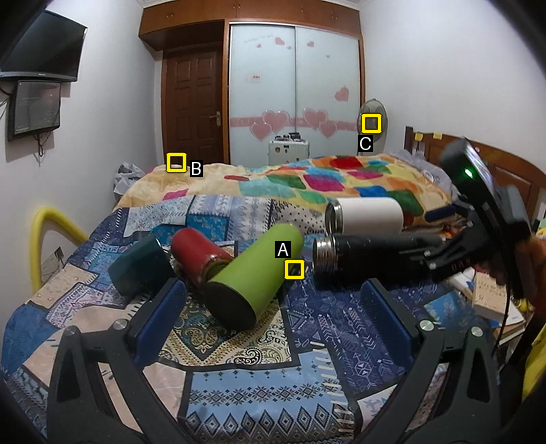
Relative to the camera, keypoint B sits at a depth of 101 inches.
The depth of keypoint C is 62 inches.
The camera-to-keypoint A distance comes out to 12 inches.
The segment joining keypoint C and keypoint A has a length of 71 inches.
